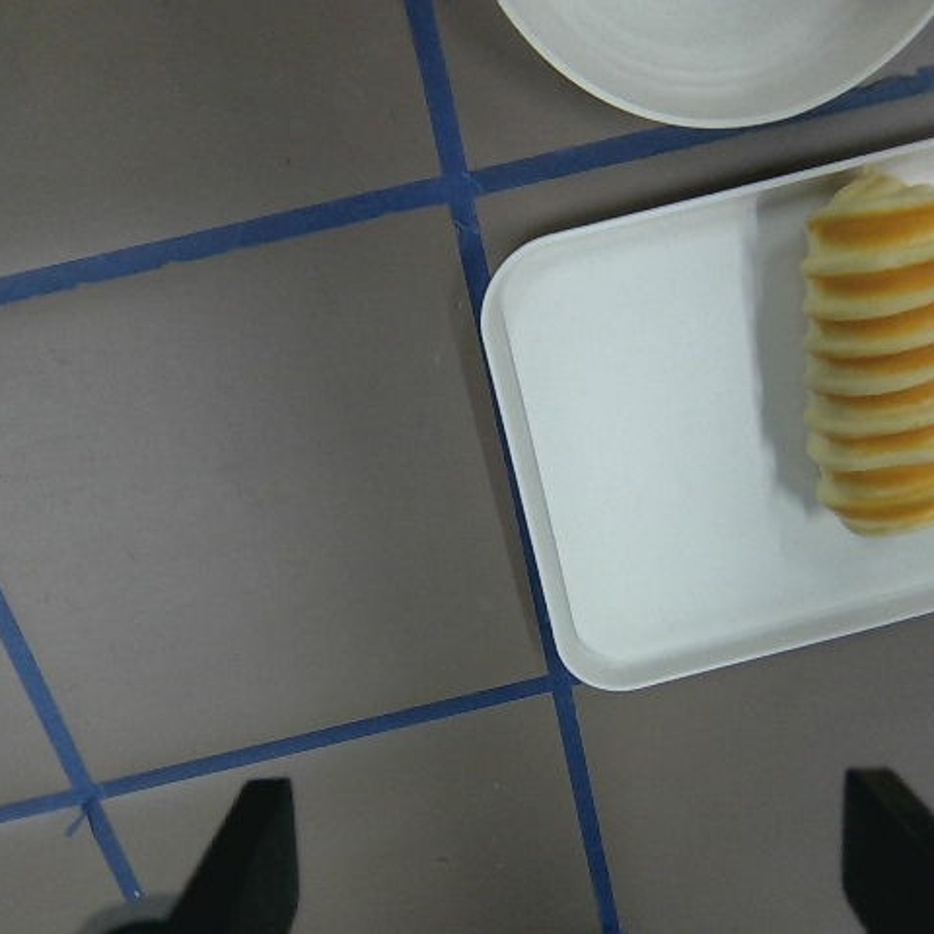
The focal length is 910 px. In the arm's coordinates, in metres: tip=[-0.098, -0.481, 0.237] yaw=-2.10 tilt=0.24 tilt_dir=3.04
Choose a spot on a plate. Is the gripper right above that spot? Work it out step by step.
Plate: at (645, 331)
Going straight down, the gripper lands at: (465, 418)
Error right in the image ~ 0.078 m
Error up in the image ~ 0.035 m
Image right, in the arm's axes = (cos(yaw), sin(yaw)) = (cos(-2.10), sin(-2.10)) = (-0.505, -0.863)
Image up, in the arm's axes = (-sin(yaw), cos(yaw)) = (0.863, -0.505)
Move = error right * image right + error up * image up = 0.078 * (-0.505, -0.863) + 0.035 * (0.863, -0.505) = (-0.009, -0.085) m
Target = tip + move = (-0.098, -0.481) + (-0.009, -0.085) = (-0.107, -0.566) m
Length of the move = sqrt((-0.009)**2 + (-0.085)**2) = 0.085 m
Lined up (within 0.02 m)? 0.085 >= 0.02, so no
